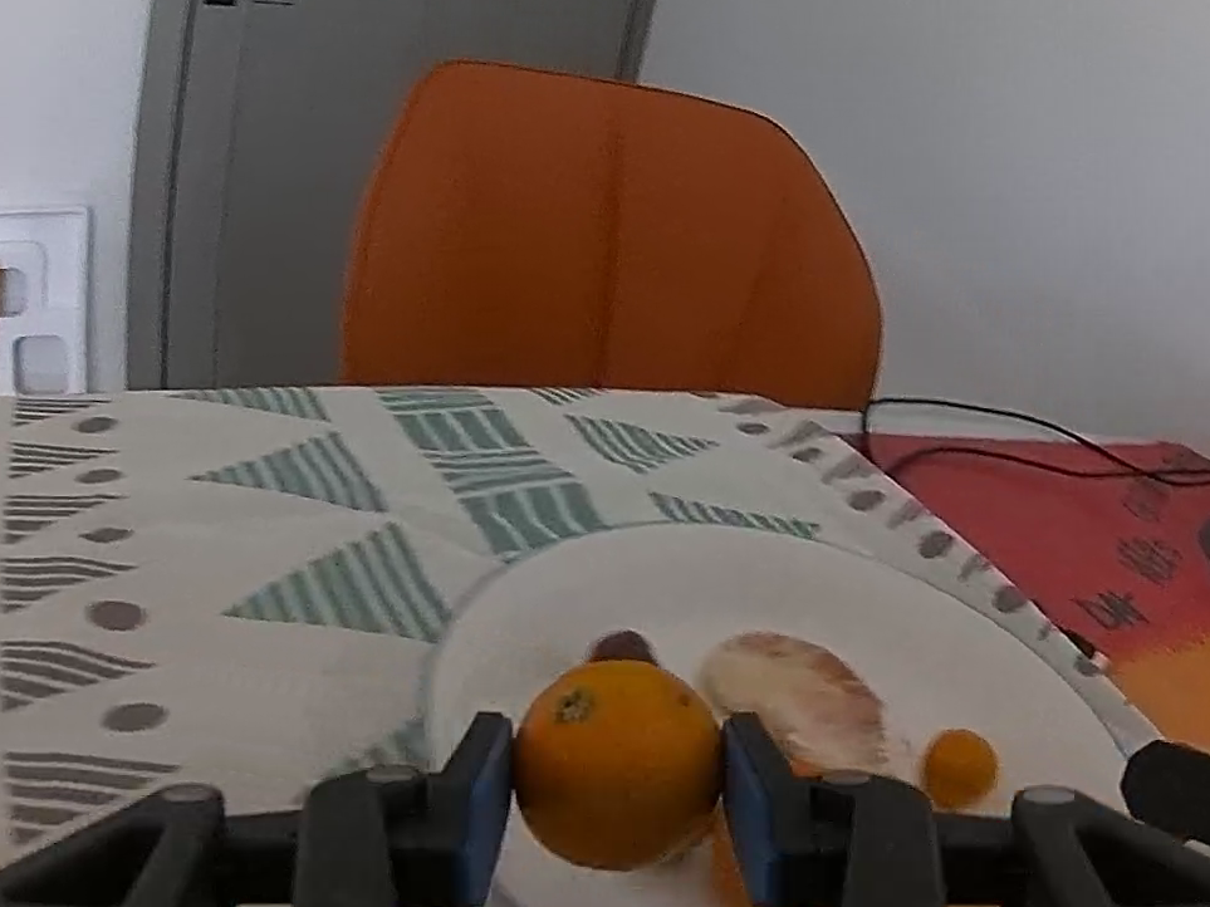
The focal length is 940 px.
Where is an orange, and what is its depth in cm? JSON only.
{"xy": [615, 749], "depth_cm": 12.9}
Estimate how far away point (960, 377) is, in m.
1.043
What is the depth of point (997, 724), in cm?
28.2
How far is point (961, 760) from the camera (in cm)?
26.1
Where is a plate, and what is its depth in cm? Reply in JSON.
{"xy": [929, 652], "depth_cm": 30.5}
